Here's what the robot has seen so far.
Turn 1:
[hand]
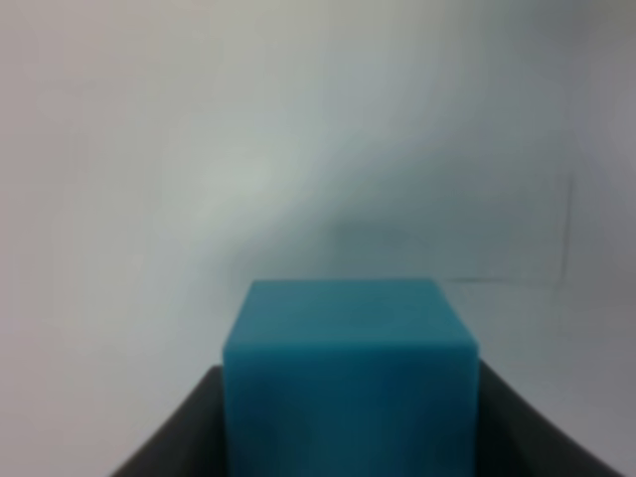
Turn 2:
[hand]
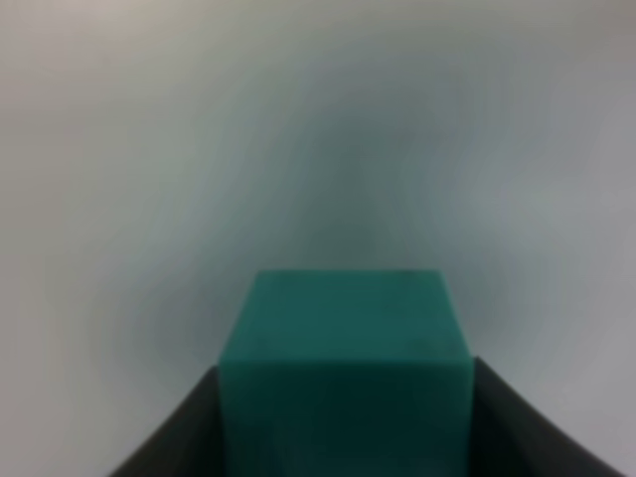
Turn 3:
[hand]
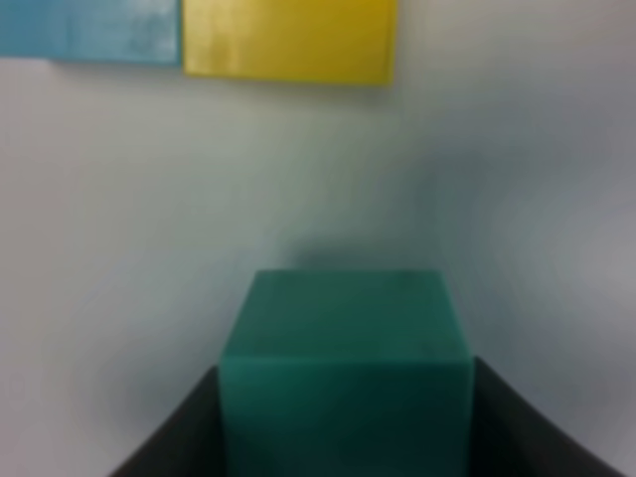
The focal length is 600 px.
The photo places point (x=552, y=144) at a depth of 6.3 inches.
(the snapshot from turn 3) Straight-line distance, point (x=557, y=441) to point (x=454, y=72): 3.7 inches.
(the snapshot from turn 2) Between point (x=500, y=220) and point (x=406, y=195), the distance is 1.5 inches.
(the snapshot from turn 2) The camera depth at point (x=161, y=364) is 8.6 inches.
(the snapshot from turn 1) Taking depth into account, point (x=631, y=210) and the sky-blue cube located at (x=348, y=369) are 4.0 inches apart.
